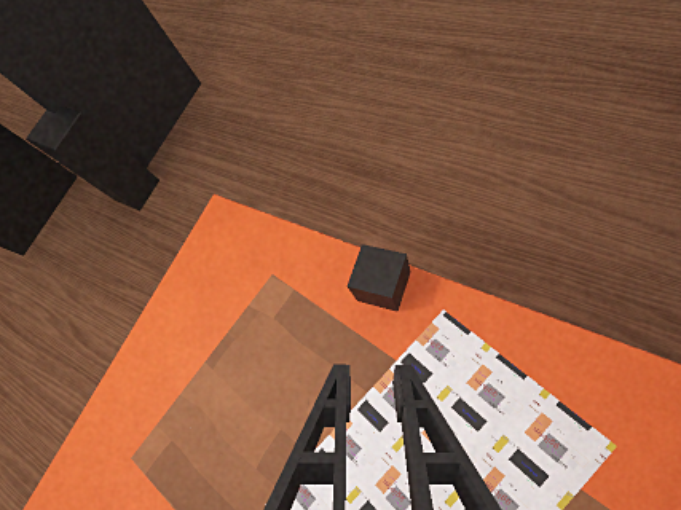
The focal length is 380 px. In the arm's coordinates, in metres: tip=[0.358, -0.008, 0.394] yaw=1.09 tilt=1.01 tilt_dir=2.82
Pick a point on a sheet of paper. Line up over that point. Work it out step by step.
Sheet of paper: at (499, 439)
Spot straight below the gripper: (421, 409)
Offset right in the picture ≈ 0.076 m
Offset up in the picture ≈ -0.029 m
Picture right, in the arm's axes = (cos(yaw), sin(yaw)) = (cos(1.09), sin(1.09)) = (0.462, 0.887)
Picture up, in the arm's axes = (-sin(yaw), cos(yaw)) = (-0.887, 0.462)
Move = offset right × picture right + offset up × picture up = 0.076 × (0.462, 0.887) + (-0.029) × (-0.887, 0.462) = (0.061, 0.054) m
New position = tip + move = (0.358, -0.008) + (0.061, 0.054) = (0.419, 0.046) m
Length of the move = √(0.061² + 0.054²) = 0.081 m
Lined up already (within 0.02 m)? 0.081 ≥ 0.02, so no
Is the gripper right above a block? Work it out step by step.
Block: at (380, 278)
Spot straight below the gripper: (421, 409)
Offset right in the picture ≈ -0.034 m
Offset up in the picture ≈ 0.137 m
Picture right, in the arm's axes = (cos(yaw), sin(yaw)) = (cos(1.09), sin(1.09)) = (0.462, 0.887)
Picture up, in the arm's axes = (-sin(yaw), cos(yaw)) = (-0.887, 0.462)
Move = offset right × picture right + offset up × picture up = -0.034 × (0.462, 0.887) + 0.137 × (-0.887, 0.462) = (-0.137, 0.033) m
New position = tip + move = (0.358, -0.008) + (-0.137, 0.033) = (0.221, 0.025) m
Length of the move = √((-0.137)² + 0.033²) = 0.141 m
Lined up (within 0.02 m)? 0.141 ≥ 0.02, so no
